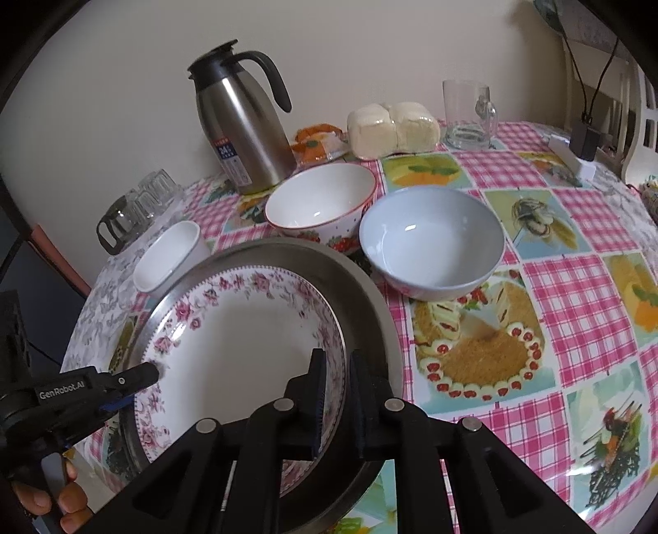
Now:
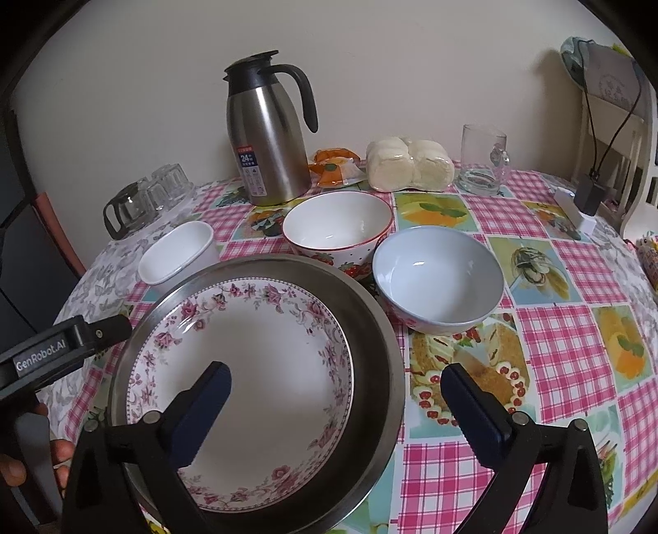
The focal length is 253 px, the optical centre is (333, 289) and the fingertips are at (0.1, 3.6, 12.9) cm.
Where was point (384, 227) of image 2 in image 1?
[367, 194]
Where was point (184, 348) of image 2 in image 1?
[183, 349]
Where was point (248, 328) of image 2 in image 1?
[242, 319]
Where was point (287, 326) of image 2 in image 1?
[279, 311]
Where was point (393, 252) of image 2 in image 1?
[380, 219]
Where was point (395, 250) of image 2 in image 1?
[382, 217]
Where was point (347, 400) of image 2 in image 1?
[342, 383]
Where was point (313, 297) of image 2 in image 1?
[300, 278]
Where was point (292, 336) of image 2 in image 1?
[285, 321]
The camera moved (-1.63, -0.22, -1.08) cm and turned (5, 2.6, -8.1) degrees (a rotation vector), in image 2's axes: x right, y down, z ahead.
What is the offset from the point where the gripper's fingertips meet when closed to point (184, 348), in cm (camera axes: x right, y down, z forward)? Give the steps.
Same point in image 1: (183, 349)
Lens distortion: too large to triangulate
Depth by eye ≈ 19.1 cm
Right of the camera ≈ -13.2 cm
Down from the camera ≈ 5.2 cm
From the fingertips = (right, down, depth) - fingertips = (-13.2, 5.2, 19.1) - (0.1, 3.6, 12.9) = (-13.3, 1.6, 6.2) cm
Would the fingertips close on that exact spot? no
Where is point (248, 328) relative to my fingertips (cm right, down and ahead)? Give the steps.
Same point in image 1: (242, 319)
Lens distortion: small
Corrected for the turn = (242, 319) rotated by (-5, -2.6, 8.1) degrees = (223, 328)
Disparity in x = 223 - 248 = -25 px
Pixels from centre = 223 - 333 = -110 px
Depth = (focal length · move right - pixels from centre · move ahead) / disparity = (253 · (-1.63) - (-110) · (-1.08)) / (-25) = (-412.39 - 118.8) / (-25) = -531.19 / (-25) = 21.2 cm
Right of the camera ≈ -7.5 cm
Down from the camera ≈ 3.4 cm
From the fingertips = (right, down, depth) - fingertips = (-7.5, 3.4, 21.2) - (0.1, 3.6, 12.9) = (-7.6, -0.2, 8.3) cm
Would the fingertips close on that exact spot? no
